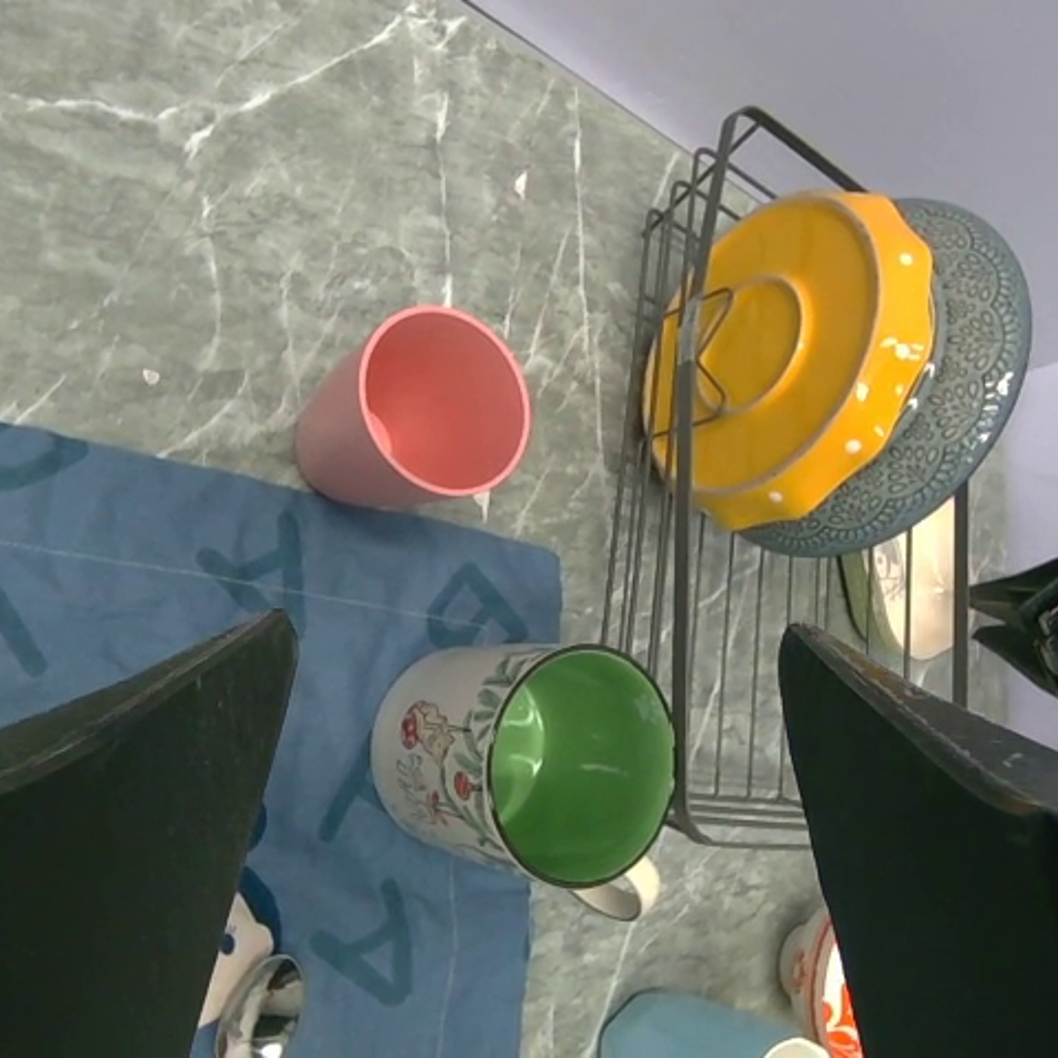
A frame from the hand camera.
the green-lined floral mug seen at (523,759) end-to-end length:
14 centimeters
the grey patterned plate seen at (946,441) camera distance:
42 centimeters
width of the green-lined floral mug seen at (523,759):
10 centimeters
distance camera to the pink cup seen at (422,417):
42 centimeters
